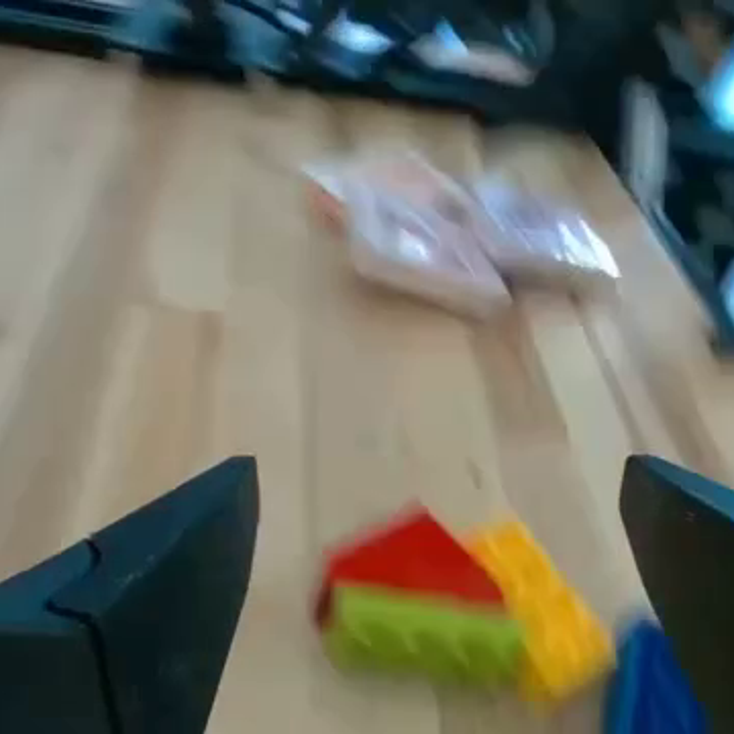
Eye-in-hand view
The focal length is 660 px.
**Question:** Is it wrong to say the yellow brick at 571,651 isn't to the right of the lime-green brick at 394,631?
**Answer:** yes

**Question:** Listing them left to right as the camera sees them, which should I name first, the lime-green brick at 394,631 or the yellow brick at 571,651?
**Answer:** the lime-green brick

